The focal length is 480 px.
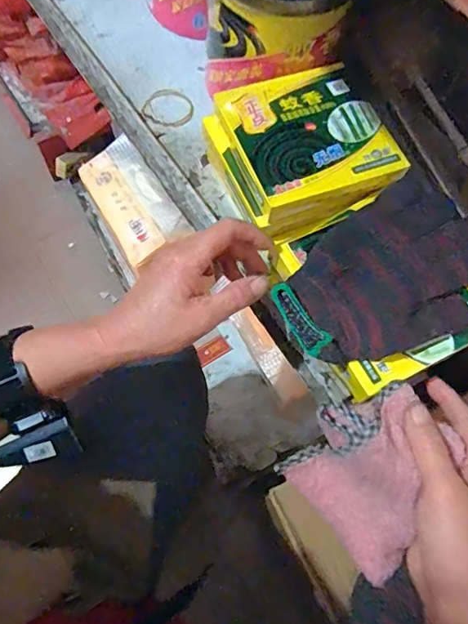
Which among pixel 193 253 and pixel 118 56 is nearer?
pixel 193 253

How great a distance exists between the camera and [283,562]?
52.4 centimetres

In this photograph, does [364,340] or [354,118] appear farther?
[354,118]

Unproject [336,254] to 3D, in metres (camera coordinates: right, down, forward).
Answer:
(0.082, -0.045, 0.391)

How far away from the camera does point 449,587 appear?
30.2cm

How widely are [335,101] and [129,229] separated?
31.3 centimetres

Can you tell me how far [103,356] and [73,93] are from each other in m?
0.761

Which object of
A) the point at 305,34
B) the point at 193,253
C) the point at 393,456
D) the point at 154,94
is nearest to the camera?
the point at 393,456

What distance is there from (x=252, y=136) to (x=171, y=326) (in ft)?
0.707

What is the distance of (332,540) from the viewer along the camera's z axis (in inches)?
23.18

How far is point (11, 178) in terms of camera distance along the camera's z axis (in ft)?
3.374

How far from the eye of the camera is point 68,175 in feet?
3.180

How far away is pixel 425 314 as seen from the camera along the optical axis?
0.377 metres

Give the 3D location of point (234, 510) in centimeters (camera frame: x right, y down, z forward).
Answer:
(0.1, 24.2, 57.9)

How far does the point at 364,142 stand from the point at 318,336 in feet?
0.682

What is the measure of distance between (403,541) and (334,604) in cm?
21.6

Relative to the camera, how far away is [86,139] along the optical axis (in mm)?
951

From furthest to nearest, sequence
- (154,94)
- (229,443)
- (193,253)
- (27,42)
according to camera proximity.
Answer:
(27,42) > (229,443) > (154,94) > (193,253)

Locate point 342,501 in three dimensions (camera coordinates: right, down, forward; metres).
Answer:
(0.077, 0.137, 0.346)

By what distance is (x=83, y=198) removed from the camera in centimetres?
98.1

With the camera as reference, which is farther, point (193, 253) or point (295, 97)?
point (295, 97)

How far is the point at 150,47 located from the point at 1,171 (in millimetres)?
603

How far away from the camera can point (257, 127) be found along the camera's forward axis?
1.498 ft
